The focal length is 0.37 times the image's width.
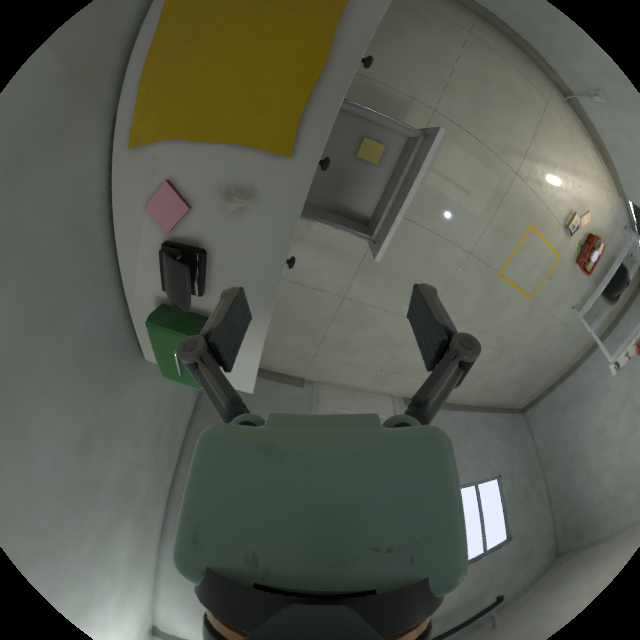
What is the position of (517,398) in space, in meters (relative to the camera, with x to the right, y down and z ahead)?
(2.914, 1.158, 2.490)

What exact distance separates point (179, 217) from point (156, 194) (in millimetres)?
69

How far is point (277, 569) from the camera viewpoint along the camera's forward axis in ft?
0.09

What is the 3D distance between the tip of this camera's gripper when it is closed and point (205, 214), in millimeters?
359

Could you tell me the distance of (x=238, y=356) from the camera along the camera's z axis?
62.3 centimetres

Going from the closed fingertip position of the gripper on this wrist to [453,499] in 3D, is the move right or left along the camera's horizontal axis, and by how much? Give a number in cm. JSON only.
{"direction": "right", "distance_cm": 2.5}

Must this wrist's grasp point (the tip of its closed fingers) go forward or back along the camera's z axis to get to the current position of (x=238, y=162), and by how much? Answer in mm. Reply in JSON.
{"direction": "forward", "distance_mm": 169}

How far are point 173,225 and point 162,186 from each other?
81mm

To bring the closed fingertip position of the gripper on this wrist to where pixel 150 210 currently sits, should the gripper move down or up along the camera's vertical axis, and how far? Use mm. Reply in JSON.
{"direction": "up", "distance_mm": 199}

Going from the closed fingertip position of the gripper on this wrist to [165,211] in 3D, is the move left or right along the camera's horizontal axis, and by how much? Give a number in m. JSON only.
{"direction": "left", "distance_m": 0.293}

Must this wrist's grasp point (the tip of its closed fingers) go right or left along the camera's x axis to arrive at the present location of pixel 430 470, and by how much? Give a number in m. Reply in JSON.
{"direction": "right", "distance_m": 0.021}

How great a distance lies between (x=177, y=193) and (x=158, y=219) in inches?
2.78

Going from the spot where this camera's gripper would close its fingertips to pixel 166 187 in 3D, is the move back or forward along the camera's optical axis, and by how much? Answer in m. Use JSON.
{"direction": "forward", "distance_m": 0.176}

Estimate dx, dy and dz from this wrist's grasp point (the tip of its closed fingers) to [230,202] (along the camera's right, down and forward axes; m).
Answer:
(-0.158, -0.190, 0.215)

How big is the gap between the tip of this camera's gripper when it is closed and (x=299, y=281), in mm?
1285

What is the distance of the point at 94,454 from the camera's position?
37.0 centimetres

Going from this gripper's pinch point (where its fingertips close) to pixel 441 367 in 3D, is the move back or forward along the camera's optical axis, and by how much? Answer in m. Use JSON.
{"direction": "back", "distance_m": 0.055}

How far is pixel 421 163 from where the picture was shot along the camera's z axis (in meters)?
0.50

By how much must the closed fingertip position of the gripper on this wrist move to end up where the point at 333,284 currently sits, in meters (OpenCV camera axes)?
(0.076, -0.201, 1.266)

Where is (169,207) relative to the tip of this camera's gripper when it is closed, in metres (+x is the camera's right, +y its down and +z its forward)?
(-0.281, -0.195, 0.203)
